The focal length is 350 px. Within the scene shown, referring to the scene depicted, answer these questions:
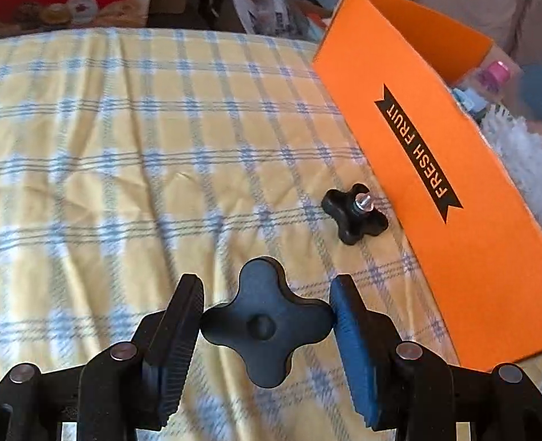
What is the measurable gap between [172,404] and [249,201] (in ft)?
0.444

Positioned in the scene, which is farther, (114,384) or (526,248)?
(526,248)

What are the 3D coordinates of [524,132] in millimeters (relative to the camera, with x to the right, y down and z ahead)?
(201, -66, 216)

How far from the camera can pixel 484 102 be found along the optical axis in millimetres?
293

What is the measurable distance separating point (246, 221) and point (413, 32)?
0.251m

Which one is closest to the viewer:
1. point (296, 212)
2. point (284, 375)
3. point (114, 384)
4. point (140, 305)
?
point (114, 384)

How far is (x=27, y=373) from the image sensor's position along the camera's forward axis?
0.064 m

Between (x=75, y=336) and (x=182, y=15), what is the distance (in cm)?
64.6

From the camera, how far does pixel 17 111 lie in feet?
0.562

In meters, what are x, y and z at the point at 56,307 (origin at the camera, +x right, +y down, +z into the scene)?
(-0.095, 0.040, 0.132)

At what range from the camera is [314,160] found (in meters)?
0.231

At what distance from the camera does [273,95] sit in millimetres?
254

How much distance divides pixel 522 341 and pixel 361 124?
0.184 meters

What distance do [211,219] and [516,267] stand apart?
0.528 feet

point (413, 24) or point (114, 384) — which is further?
point (413, 24)

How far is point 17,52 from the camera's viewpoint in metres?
0.192

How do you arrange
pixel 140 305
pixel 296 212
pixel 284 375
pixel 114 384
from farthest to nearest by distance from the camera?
pixel 296 212 → pixel 140 305 → pixel 284 375 → pixel 114 384

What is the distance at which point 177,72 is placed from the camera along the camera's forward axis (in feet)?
0.770

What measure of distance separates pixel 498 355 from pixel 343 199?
0.436ft

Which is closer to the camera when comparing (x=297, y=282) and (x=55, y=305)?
(x=55, y=305)

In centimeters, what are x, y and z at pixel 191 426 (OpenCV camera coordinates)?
(-3.2, 8.6, 12.5)

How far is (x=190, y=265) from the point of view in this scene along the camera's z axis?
0.165 meters

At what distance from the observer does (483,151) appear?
0.150 m
